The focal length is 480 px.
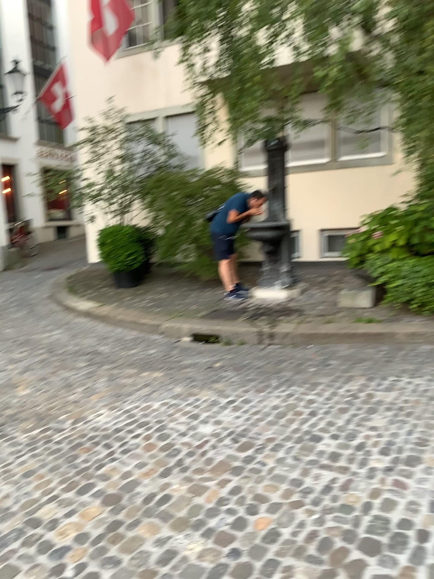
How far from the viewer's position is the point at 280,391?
3.74 meters

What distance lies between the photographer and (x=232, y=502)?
94.1 inches

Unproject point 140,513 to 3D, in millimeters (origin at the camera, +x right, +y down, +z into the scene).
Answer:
(-379, 1101, 2354)

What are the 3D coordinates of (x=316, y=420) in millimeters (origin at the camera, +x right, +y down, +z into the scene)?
(652, 878, 3189)

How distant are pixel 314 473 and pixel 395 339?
2.64 meters

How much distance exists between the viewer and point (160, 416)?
3.41 metres

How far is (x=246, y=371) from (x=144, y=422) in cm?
125

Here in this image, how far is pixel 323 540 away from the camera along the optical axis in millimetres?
2080

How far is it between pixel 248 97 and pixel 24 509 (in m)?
4.06

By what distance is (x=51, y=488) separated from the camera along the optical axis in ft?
8.57

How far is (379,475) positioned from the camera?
2.52 m

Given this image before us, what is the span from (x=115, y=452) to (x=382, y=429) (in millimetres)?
1652

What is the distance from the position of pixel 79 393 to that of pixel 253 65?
324cm

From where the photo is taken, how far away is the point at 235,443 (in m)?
2.96

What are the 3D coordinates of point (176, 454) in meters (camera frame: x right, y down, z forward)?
(-0.25, 0.99, 2.88)

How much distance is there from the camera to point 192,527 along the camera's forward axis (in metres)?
2.23

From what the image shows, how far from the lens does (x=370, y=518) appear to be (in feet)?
7.21
